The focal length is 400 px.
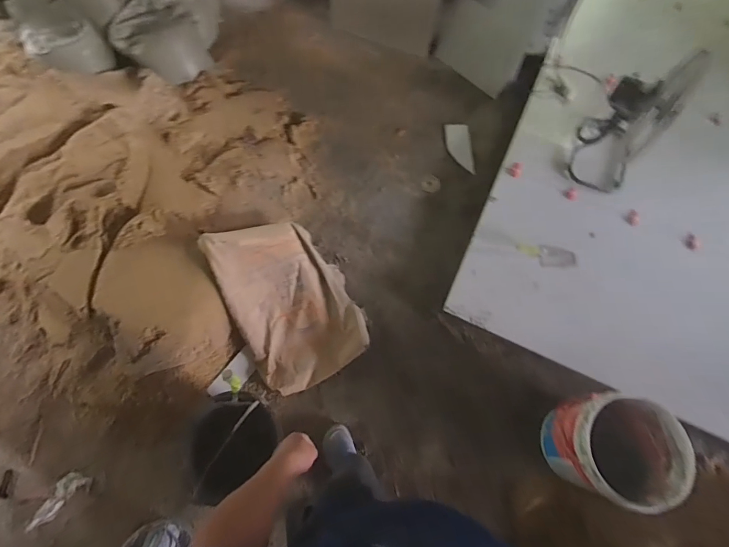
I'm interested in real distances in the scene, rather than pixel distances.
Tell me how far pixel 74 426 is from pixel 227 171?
1102 millimetres

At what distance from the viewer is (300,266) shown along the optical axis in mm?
1554

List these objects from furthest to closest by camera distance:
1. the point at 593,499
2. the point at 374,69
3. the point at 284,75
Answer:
1. the point at 284,75
2. the point at 374,69
3. the point at 593,499

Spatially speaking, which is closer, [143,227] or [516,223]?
[143,227]

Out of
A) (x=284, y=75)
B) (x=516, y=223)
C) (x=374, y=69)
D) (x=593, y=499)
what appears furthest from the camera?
(x=284, y=75)

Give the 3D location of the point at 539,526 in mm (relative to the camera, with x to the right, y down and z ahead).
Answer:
(596, 861, 1345)

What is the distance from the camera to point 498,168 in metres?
1.842

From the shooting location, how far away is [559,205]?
6.076 feet

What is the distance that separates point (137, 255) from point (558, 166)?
1.813 meters

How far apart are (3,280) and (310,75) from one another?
190.7cm

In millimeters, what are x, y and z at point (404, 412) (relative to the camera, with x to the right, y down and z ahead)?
(150, 517, 1477)

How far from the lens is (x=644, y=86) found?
1470 millimetres

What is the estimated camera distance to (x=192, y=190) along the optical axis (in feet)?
5.300

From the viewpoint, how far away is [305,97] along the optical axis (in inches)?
96.03

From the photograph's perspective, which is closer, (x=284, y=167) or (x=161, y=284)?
(x=161, y=284)

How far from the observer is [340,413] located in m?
1.481

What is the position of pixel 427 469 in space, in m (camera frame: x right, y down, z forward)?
(0.224, 0.699, 1.413)

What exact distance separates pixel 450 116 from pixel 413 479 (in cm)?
175.0

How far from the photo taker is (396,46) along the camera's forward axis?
2.176m

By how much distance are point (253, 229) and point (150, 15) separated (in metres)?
1.175

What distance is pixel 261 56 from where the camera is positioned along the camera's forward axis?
2520mm

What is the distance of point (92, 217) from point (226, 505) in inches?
55.59

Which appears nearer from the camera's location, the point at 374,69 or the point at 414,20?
the point at 414,20
